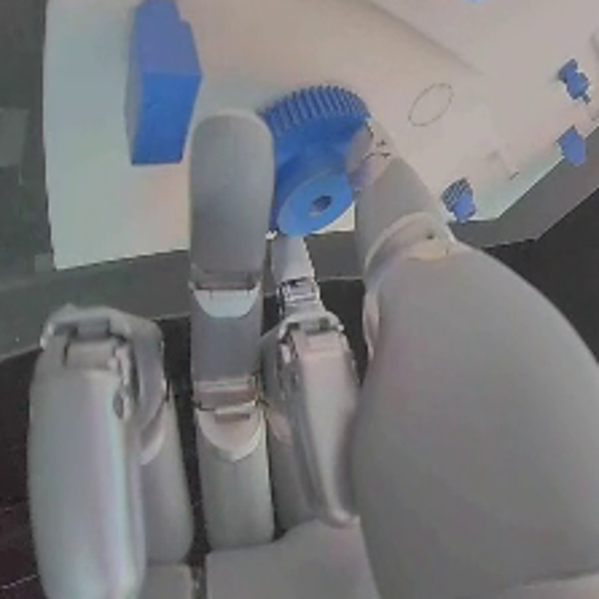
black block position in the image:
Not found
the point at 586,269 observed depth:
610 mm
